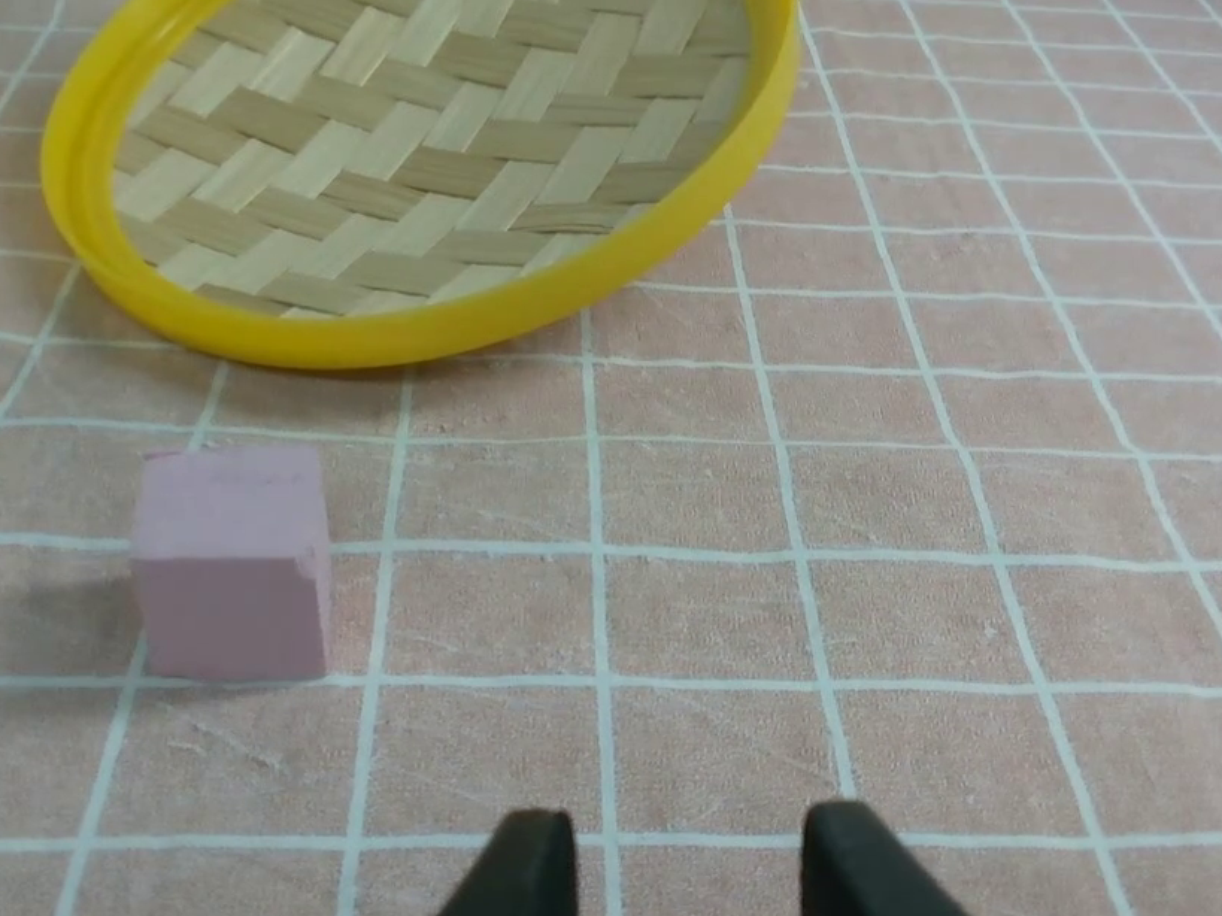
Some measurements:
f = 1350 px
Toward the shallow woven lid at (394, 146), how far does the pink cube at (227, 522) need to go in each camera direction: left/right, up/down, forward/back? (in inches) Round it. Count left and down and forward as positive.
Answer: [0, -5, 6]
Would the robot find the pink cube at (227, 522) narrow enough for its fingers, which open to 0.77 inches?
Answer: No
